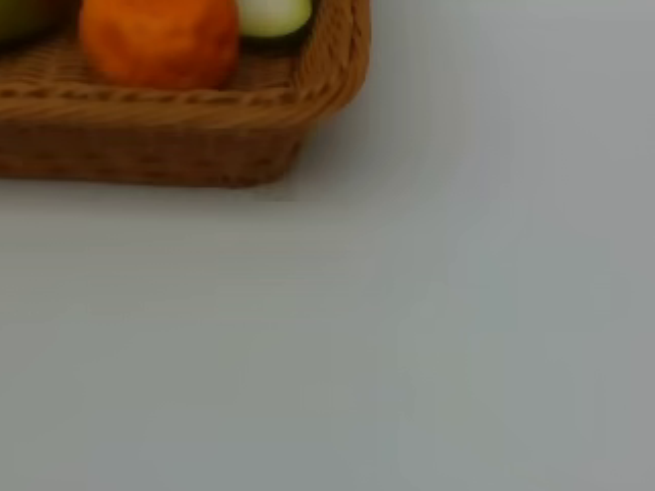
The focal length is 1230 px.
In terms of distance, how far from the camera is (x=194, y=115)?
49.2cm

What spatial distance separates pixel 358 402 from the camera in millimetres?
476

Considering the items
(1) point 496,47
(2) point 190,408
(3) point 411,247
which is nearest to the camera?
(2) point 190,408

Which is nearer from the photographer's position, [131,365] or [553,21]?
[131,365]

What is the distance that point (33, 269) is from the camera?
1.709ft

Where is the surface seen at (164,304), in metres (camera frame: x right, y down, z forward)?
(-0.068, 0.025, 0.509)

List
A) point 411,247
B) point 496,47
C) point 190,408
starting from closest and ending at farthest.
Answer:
point 190,408
point 411,247
point 496,47

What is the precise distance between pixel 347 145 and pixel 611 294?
0.142m

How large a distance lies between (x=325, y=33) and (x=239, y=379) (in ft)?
0.581

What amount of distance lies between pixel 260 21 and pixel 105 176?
0.356 ft

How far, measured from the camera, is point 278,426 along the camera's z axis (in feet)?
1.530

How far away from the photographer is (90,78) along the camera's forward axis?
592 mm

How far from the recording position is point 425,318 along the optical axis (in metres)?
0.508

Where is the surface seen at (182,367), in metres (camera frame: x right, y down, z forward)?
(-0.057, 0.049, 0.485)

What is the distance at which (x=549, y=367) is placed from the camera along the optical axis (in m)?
0.492

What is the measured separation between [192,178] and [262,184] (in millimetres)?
33

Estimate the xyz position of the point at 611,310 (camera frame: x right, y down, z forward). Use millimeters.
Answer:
(115, 27, 515)

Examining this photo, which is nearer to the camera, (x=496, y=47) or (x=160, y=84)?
(x=160, y=84)

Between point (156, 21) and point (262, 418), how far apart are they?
0.612 feet

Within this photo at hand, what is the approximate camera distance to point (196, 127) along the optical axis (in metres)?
0.494

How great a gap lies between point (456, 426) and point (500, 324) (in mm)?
57

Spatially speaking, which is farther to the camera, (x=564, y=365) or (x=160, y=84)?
(x=160, y=84)

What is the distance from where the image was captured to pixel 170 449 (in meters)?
0.457
